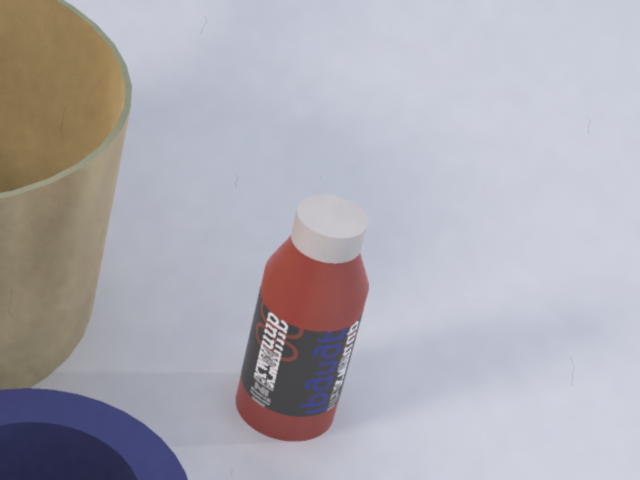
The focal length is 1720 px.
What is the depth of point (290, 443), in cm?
75.5
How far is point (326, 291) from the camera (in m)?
0.711
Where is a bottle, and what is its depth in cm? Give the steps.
Position in the image: (305, 323)
Opposite edges: (256, 304), (357, 331)
Size in pixels = sqrt((357 - 256)**2 + (331 - 304)**2) = 105 px
Real size ~ 4.5 cm
Distance from the camera = focal length * real size / size in pixels = 1720 * 4.5 / 105 = 73.7 cm
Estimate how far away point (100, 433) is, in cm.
66.8
